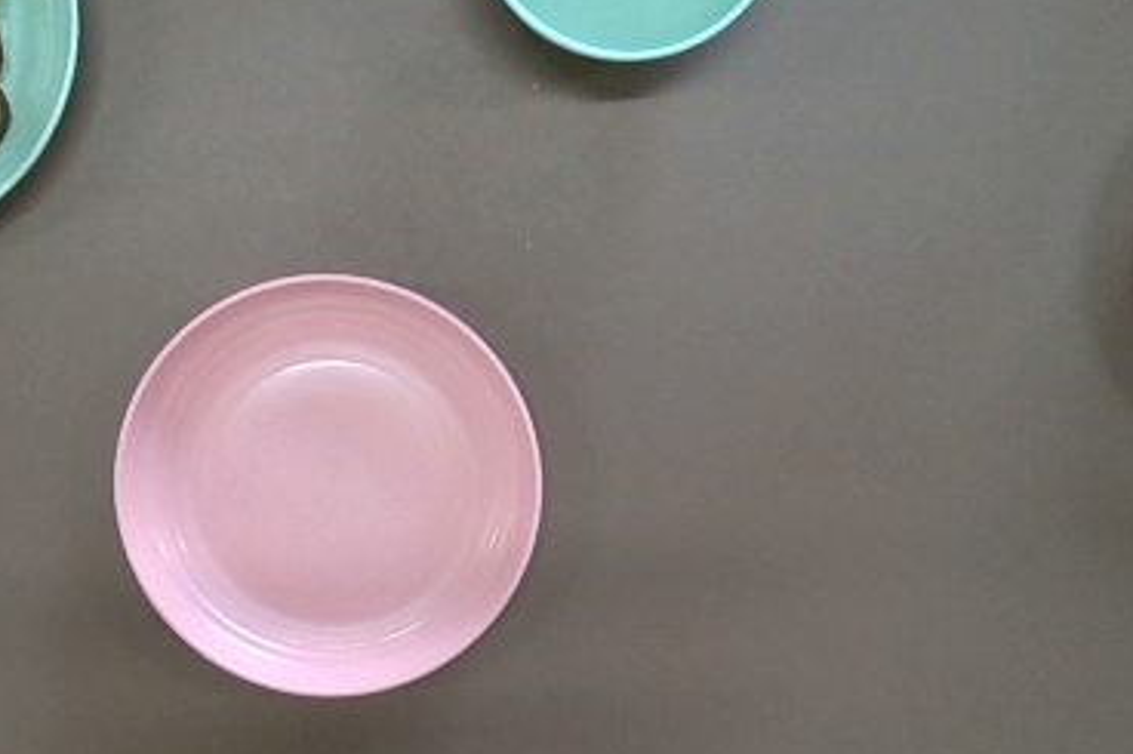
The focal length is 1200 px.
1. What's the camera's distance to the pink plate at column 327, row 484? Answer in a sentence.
The range from the camera to the pink plate at column 327, row 484 is 22.6 in.
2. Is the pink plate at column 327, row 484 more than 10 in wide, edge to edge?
no
